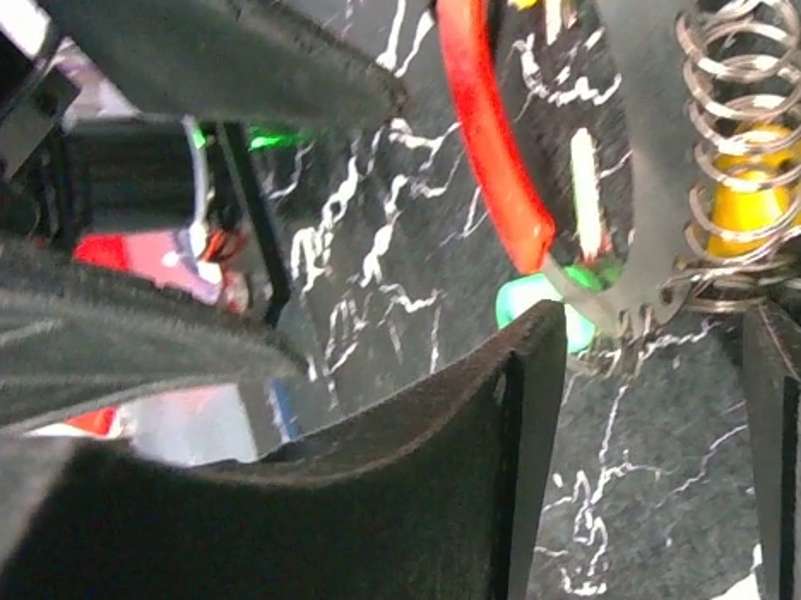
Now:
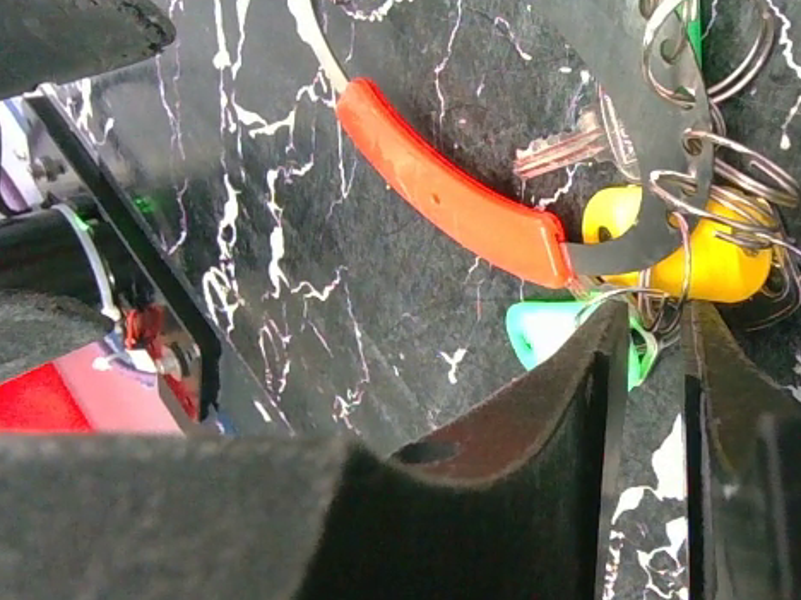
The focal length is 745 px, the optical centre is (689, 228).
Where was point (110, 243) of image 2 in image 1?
[218, 162]
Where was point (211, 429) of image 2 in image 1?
[255, 362]
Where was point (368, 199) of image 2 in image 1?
[489, 248]
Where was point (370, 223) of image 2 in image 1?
[483, 268]
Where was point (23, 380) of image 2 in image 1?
[91, 238]
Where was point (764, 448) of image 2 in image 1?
on the gripper
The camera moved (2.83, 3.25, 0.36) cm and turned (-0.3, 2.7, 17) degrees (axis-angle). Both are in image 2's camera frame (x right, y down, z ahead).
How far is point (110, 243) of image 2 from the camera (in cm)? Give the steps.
Same point in image 1: (218, 162)
Lens distortion: too large to triangulate
Depth ~ 36.9 cm
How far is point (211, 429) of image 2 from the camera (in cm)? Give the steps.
Same point in image 1: (255, 362)
Lens distortion: small
Corrected for the turn = (255, 362) rotated by (0.3, -2.7, -17) degrees = (268, 491)
Shift in y = 491 - 429 = 62 px
Pixels from centre = 491 - 228 = 263 px
Depth = (focal length * move down - pixels from centre * move ahead) / shift = (745 * 3.25 - 263 * 0.36) / 62 = (2421.25 - 94.68) / 62 = 2326.57 / 62 = 37.5 cm
